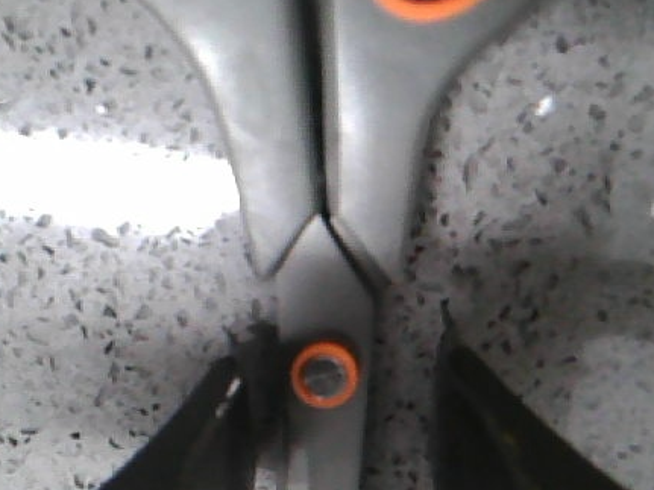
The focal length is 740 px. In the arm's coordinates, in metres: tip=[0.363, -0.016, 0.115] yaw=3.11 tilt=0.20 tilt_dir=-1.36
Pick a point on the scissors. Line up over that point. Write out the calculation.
Scissors: pixel (328, 87)
Going straight down, the gripper lands at: (353, 410)
Offset right in the picture ≈ -0.002 m
Offset up in the picture ≈ 0.050 m
Picture right, in the arm's axes = (cos(yaw), sin(yaw)) = (cos(3.11), sin(3.11)) = (-1.000, 0.032)
Picture up, in the arm's axes = (-sin(yaw), cos(yaw)) = (-0.032, -1.000)
Move = offset right · picture right + offset up · picture up = -0.002 · (-1.000, 0.032) + 0.050 · (-0.032, -1.000) = (0.000, -0.050) m
New position = tip + move = (0.363, -0.016) + (0.000, -0.050) = (0.363, -0.066) m
Distance to move = √(0.000² + (-0.050)²) = 0.050 m
Lined up before the move (within 0.02 m)? 0.050 ≥ 0.02, so no
